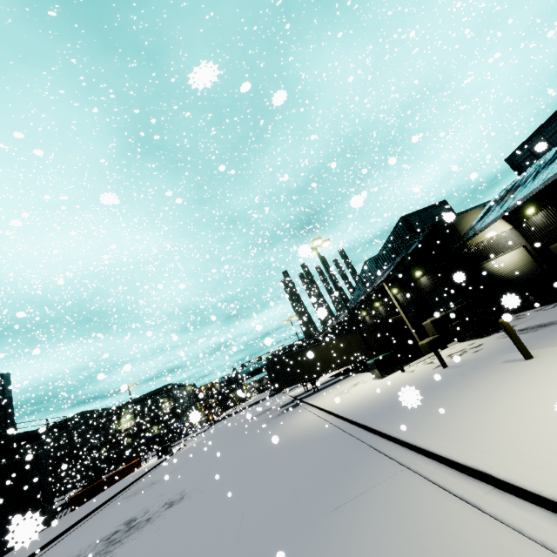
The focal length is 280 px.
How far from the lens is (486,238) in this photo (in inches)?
840

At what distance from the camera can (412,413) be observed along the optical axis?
7766 mm

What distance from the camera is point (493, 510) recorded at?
3.49 metres

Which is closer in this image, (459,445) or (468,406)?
(459,445)

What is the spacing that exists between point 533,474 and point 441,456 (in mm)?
1712

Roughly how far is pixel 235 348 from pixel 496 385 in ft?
21.6

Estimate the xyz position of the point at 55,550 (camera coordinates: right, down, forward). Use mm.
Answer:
(-10264, 12505, 12805)

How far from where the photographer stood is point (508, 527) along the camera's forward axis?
10.7 feet

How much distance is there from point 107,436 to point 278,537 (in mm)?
87972

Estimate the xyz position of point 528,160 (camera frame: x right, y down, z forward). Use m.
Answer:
(19.79, -9.33, 22.03)

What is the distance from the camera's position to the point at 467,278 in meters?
20.1

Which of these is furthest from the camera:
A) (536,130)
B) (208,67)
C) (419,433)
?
(536,130)

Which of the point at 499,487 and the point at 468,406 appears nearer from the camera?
the point at 499,487

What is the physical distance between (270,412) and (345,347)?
11.0 metres

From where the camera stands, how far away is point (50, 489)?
67.5ft

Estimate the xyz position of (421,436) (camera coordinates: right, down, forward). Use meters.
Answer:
(3.06, 3.38, 5.96)

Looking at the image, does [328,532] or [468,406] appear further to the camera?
[468,406]

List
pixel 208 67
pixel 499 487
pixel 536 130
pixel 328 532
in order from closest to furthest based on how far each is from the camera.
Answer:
1. pixel 208 67
2. pixel 499 487
3. pixel 328 532
4. pixel 536 130

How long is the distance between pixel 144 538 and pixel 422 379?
11052 mm

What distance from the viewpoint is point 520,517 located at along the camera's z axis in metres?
3.20

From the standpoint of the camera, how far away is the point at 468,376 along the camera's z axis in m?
8.78

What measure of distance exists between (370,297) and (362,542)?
33.3 m

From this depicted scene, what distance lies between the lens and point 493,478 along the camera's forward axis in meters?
3.82
